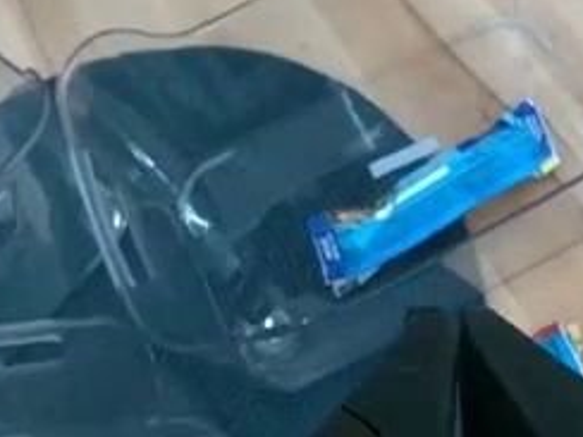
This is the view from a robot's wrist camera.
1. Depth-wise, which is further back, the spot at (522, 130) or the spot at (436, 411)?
the spot at (522, 130)
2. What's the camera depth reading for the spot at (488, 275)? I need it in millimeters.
approximately 372 millimetres
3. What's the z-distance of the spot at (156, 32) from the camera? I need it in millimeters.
approximately 509 millimetres
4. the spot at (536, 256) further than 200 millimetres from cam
yes
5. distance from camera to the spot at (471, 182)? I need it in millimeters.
approximately 367 millimetres
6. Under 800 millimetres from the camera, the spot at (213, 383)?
yes
